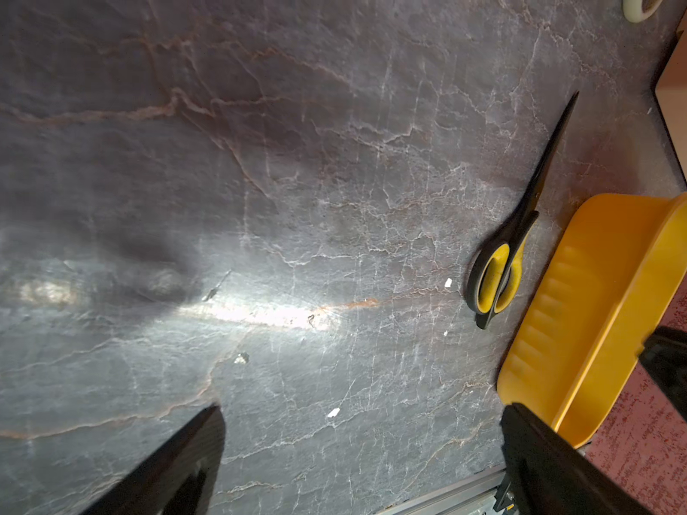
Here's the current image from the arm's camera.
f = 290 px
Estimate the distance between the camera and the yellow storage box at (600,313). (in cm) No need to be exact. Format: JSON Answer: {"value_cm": 22}
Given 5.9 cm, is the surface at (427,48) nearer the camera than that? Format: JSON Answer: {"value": false}
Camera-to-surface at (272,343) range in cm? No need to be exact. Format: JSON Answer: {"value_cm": 15}
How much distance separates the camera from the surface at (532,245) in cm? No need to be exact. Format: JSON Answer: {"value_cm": 25}
